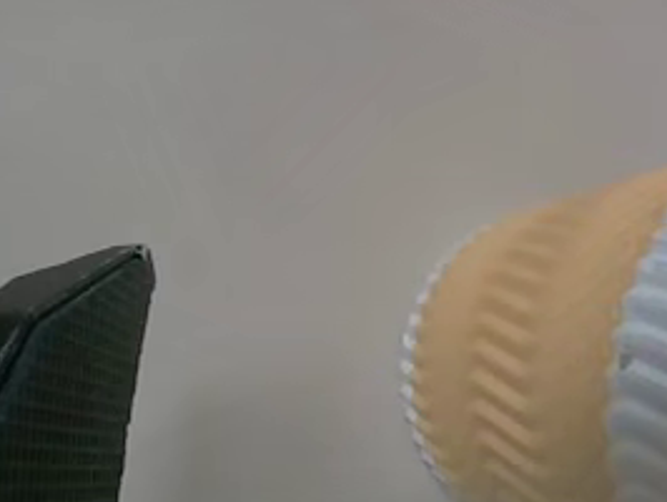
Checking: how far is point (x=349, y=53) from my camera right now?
Around 171 millimetres.

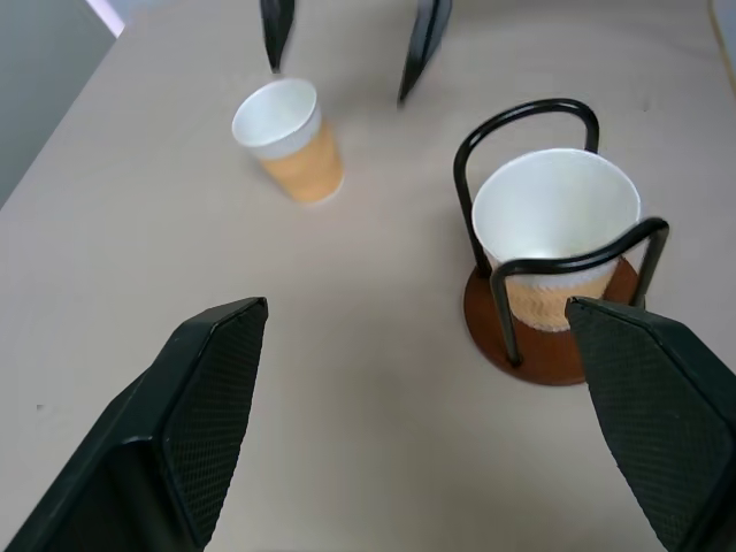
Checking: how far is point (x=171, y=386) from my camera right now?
Around 64 millimetres.

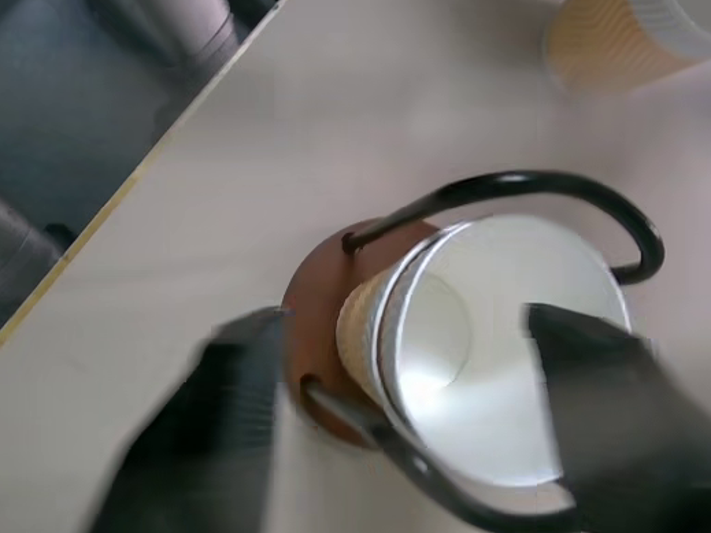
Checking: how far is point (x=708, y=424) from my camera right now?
Around 72 millimetres.

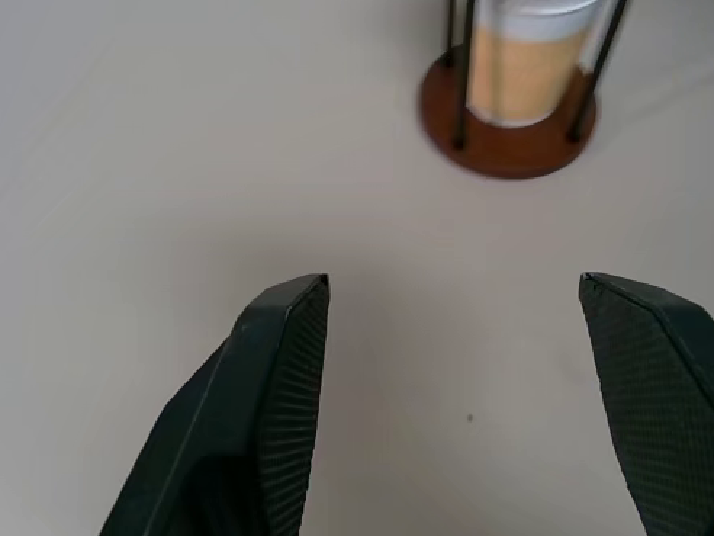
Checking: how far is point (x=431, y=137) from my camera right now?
Around 310 millimetres.

